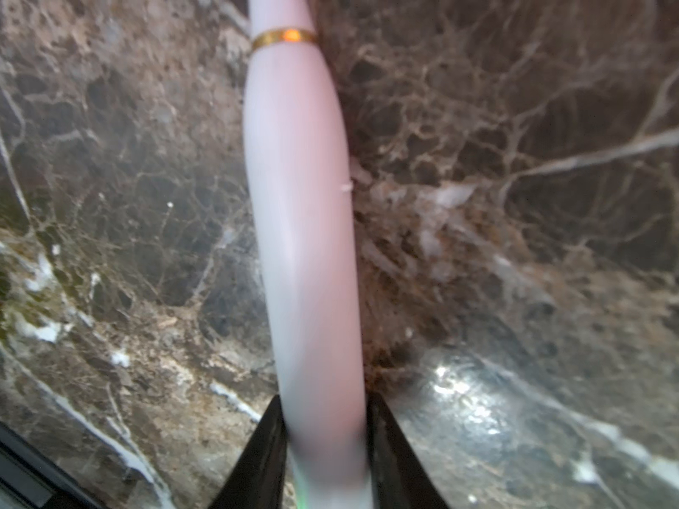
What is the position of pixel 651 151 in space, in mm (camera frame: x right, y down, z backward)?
(68, -21, -65)

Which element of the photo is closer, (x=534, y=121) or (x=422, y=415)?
(x=534, y=121)

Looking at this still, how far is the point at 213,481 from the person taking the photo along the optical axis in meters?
0.122

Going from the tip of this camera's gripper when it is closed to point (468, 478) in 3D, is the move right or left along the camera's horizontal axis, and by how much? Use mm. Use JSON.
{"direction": "right", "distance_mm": 47}

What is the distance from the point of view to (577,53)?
62mm

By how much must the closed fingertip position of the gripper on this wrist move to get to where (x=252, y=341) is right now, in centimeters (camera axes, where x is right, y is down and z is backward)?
(-2.5, -2.0, -0.1)

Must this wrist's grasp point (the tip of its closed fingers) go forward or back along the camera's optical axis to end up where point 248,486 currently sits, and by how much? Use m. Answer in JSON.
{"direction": "back", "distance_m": 0.036}

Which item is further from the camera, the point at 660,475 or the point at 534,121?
the point at 660,475

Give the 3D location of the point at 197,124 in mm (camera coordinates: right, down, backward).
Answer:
(-41, -35, -79)

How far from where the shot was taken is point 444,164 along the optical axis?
2.84 inches

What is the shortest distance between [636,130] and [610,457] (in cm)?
8.4

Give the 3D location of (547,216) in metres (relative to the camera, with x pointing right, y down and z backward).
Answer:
(0.050, -0.009, -0.072)

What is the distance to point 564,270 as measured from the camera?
75 mm

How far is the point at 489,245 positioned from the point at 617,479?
7.8 cm

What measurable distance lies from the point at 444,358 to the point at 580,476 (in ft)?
0.175

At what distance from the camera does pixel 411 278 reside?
8.2 centimetres

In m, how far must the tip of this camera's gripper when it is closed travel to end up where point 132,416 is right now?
0.089

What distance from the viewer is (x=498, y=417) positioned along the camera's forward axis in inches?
3.55

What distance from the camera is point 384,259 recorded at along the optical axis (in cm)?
8.2

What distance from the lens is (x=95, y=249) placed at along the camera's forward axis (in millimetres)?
98

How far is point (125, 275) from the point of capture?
9.9cm

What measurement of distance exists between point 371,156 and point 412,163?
1.0 cm

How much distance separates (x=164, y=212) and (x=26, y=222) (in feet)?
0.200

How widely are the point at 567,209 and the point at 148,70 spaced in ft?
0.378
